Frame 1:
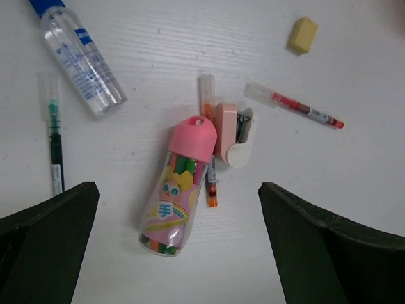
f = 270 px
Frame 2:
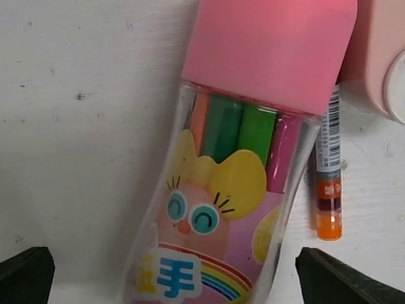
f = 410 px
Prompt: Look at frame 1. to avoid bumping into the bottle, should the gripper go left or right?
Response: right

